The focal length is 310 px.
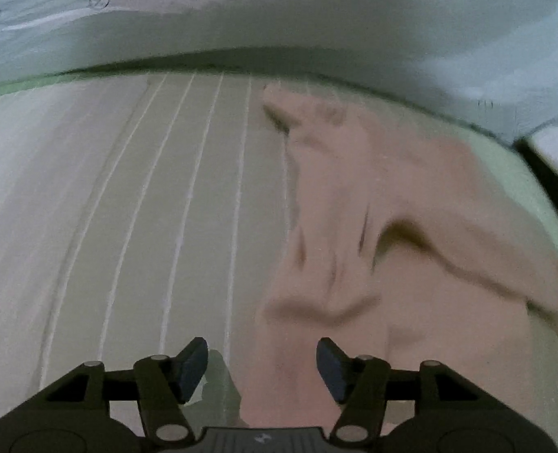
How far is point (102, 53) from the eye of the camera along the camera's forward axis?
31.6cm

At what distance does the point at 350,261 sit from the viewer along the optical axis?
0.204 metres

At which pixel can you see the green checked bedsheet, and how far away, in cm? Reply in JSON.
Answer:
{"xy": [132, 229], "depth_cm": 19.7}

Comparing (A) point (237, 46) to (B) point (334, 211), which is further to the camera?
(A) point (237, 46)

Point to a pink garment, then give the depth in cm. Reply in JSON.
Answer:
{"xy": [397, 237], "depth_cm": 22.8}

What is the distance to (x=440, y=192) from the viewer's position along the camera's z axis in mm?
276

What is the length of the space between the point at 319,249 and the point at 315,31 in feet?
0.989

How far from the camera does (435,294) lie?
201mm

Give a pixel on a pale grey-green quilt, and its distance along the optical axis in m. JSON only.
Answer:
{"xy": [303, 21], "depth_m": 0.319}

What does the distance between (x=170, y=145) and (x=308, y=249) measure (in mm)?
160

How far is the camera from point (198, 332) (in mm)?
161

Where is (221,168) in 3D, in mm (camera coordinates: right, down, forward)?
(-48, -50, 250)

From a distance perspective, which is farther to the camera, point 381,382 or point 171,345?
point 171,345

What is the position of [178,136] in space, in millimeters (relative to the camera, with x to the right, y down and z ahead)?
(-94, -88, 271)

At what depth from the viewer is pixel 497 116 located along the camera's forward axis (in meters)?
0.408

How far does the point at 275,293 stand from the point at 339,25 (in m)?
0.345

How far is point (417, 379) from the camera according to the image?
7.9cm

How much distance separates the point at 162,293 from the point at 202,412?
0.248ft

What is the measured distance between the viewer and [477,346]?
0.588 feet

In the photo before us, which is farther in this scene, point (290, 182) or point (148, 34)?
point (148, 34)
